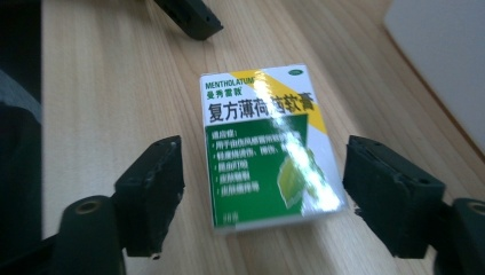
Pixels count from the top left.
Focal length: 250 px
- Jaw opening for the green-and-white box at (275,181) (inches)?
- 1.7 inches
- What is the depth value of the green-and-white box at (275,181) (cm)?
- 8.6 centimetres
